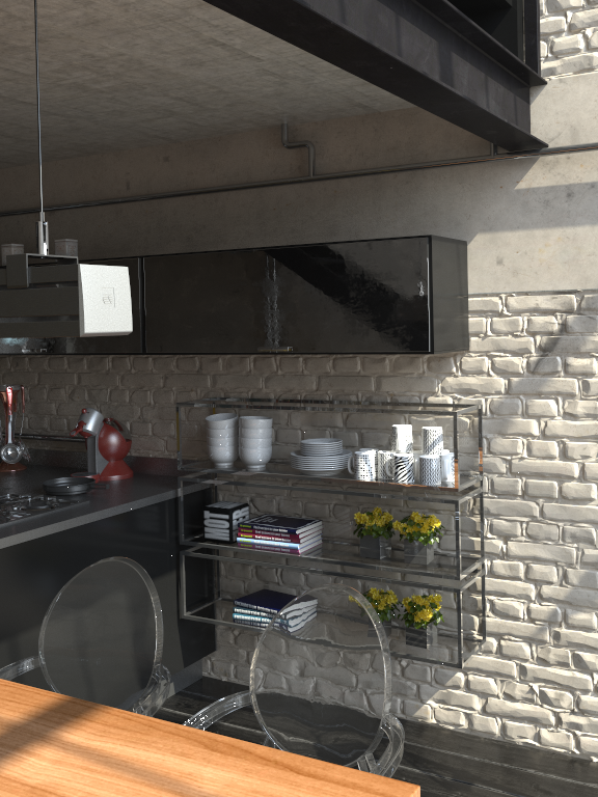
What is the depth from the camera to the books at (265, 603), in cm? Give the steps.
Edge pixels: (234, 603), (295, 596)
Actual size across the line of sight ≈ 26.0 cm
Size in the image = √((295 - 234)² + (603 - 596)²) = 61 px
Focal length ≈ 920 px
Depth = focal length · actual size / size in the image = 920 · 26.0 / 61 = 392.1 cm
